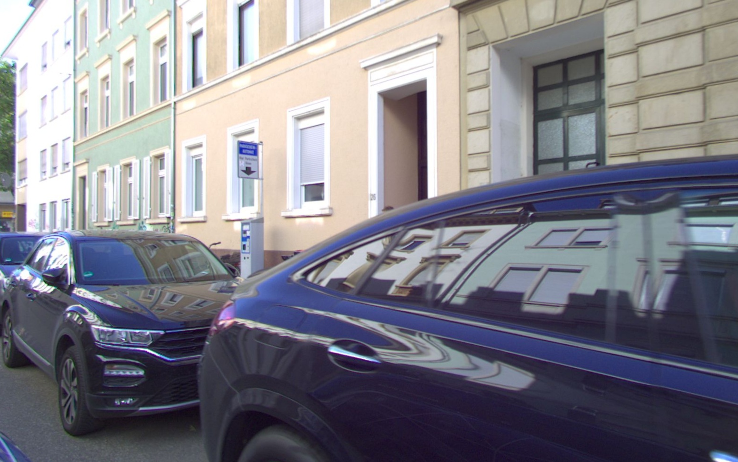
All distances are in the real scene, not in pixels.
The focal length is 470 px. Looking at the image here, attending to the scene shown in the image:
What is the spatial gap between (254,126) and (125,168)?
8298 mm

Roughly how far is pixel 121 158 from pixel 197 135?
18.2 feet

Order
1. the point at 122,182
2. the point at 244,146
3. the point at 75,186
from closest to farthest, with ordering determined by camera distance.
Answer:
the point at 244,146
the point at 122,182
the point at 75,186

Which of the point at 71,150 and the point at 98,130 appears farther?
the point at 71,150

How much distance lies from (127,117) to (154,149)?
3.17 m

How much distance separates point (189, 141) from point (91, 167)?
821cm

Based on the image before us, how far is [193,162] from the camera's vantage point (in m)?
13.1

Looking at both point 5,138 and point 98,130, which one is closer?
point 98,130

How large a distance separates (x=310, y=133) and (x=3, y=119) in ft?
101

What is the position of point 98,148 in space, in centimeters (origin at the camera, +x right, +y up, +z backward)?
(-1024, 302, -1796)

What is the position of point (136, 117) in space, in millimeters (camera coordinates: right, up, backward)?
(-7469, 3515, -15167)

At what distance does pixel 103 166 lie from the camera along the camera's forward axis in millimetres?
17494

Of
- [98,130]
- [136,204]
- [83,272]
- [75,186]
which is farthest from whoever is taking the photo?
[75,186]

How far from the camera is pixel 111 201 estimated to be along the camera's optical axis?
16.9 meters

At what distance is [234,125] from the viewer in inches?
440

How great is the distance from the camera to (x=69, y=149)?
67.4 ft

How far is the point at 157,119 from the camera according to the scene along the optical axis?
46.8 feet

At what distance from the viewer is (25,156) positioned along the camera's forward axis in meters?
26.4

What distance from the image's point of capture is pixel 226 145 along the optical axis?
11403 millimetres

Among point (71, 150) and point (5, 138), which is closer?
point (71, 150)

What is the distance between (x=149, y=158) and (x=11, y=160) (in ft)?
72.5

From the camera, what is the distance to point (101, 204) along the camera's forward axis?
18.0 metres

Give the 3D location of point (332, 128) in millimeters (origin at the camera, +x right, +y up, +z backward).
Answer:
(-698, 1861, -8760)
